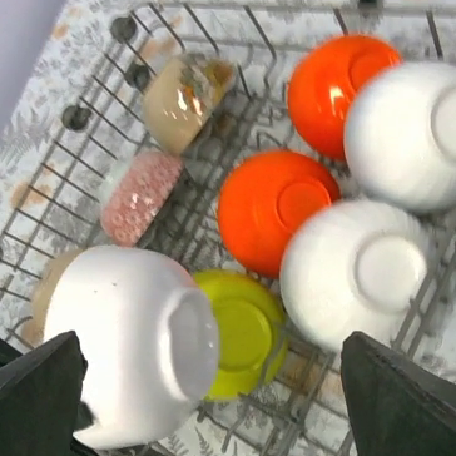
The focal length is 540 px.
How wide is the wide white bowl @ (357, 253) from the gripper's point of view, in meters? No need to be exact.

0.09 m

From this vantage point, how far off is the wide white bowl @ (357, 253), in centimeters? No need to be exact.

36 cm

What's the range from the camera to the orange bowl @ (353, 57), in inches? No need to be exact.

17 in

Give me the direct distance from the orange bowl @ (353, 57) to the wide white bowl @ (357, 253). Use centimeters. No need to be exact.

18 cm

